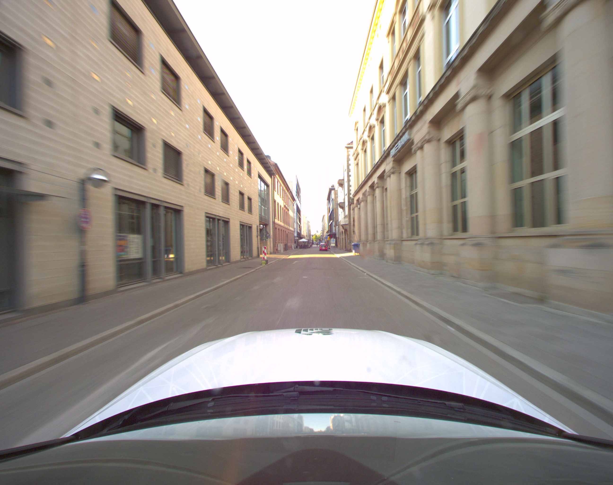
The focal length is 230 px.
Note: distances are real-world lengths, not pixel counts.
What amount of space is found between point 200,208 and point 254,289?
726 cm

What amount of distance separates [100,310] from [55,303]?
40.8 inches

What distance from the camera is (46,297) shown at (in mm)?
5426

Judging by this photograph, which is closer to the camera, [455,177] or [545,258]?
[545,258]

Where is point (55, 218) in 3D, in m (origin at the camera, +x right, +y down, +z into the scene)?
(-6.33, -0.56, 5.70)

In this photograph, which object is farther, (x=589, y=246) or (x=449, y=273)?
(x=449, y=273)

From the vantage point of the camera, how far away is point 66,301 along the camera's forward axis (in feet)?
19.3

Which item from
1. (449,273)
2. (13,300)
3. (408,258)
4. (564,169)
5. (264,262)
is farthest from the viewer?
(264,262)

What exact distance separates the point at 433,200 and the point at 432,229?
3.98 ft

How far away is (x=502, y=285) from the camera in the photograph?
6349 mm

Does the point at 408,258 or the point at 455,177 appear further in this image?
the point at 408,258

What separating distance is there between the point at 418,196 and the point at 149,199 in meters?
11.5

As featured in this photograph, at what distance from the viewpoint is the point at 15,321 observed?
4.87 metres

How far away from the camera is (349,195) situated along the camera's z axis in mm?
34881

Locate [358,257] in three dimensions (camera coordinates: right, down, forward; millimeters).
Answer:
(4758, 1548, 22682)

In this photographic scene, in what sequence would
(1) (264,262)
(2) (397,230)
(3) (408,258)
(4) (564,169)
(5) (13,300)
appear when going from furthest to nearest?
(1) (264,262) → (2) (397,230) → (3) (408,258) → (5) (13,300) → (4) (564,169)

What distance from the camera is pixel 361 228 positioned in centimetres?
2480

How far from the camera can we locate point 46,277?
5449mm

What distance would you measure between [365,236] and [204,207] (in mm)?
15981

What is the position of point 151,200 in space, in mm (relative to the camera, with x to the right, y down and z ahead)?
(-6343, -1577, 9135)

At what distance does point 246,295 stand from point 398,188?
11.3 meters

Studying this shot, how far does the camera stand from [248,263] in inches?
741

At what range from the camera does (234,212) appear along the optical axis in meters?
18.1
